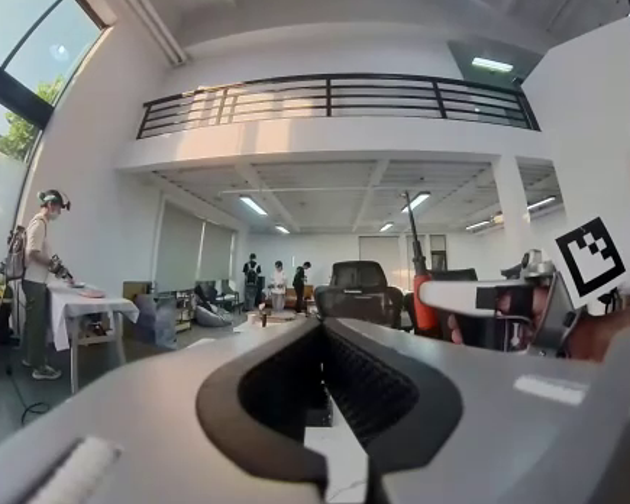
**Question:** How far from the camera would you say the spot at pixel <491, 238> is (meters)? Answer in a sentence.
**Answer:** The estimated depth of the spot at pixel <491, 238> from the camera is 5.536 meters.

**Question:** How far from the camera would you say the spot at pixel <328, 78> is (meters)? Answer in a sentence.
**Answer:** The estimated depth of the spot at pixel <328, 78> from the camera is 2.433 meters.

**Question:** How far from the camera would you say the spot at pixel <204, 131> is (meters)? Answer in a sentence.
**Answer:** The estimated depth of the spot at pixel <204, 131> from the camera is 2.364 meters.

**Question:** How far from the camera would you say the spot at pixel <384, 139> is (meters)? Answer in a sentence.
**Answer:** The estimated depth of the spot at pixel <384, 139> from the camera is 2.139 meters.

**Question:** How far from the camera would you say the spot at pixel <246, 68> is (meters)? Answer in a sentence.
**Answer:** The estimated depth of the spot at pixel <246, 68> from the camera is 2.772 meters.

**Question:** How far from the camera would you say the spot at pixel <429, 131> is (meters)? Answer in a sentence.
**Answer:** The estimated depth of the spot at pixel <429, 131> from the camera is 2.096 meters.

